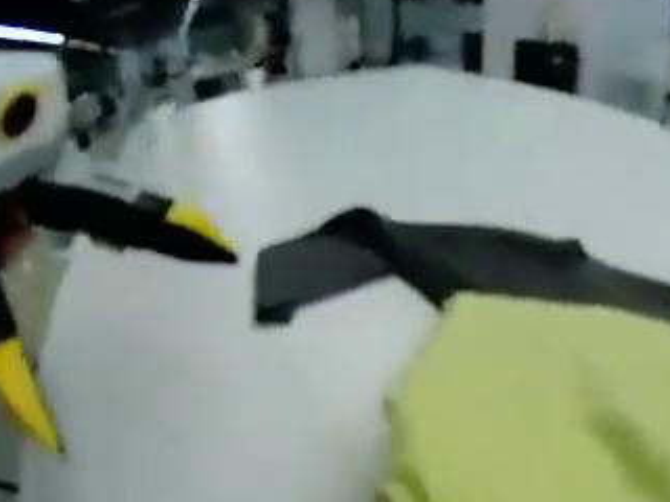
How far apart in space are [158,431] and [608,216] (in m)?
0.45

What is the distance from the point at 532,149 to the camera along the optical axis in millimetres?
601

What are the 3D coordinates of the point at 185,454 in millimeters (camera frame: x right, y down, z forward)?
(-86, 107, 213)

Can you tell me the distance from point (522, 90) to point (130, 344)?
1.16 m

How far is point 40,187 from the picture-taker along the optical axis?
7.99 inches

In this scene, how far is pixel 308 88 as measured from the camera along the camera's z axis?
1.32 meters

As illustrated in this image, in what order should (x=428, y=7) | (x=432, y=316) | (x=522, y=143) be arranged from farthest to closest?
(x=428, y=7), (x=522, y=143), (x=432, y=316)

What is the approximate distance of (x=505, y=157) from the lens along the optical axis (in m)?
0.57

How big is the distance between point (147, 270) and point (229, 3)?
5.50 metres

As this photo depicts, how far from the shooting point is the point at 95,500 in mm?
188

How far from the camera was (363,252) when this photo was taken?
0.37 m

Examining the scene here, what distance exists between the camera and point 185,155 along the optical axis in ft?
2.52

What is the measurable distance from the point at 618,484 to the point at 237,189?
1.691 feet

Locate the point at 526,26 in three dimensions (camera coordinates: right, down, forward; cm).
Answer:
(106.6, -140.9, 222.5)

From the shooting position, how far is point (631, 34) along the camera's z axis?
190.3 cm

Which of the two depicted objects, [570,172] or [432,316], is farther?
[570,172]

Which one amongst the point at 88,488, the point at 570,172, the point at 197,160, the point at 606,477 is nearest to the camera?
the point at 606,477

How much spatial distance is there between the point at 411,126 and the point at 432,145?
0.13m

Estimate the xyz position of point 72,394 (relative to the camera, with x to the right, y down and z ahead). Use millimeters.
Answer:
(-194, 92, 265)

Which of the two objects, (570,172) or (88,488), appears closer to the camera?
(88,488)

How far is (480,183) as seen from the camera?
48.8 cm

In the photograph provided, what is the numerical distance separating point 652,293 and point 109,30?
19.904 feet

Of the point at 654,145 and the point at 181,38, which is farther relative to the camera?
the point at 181,38
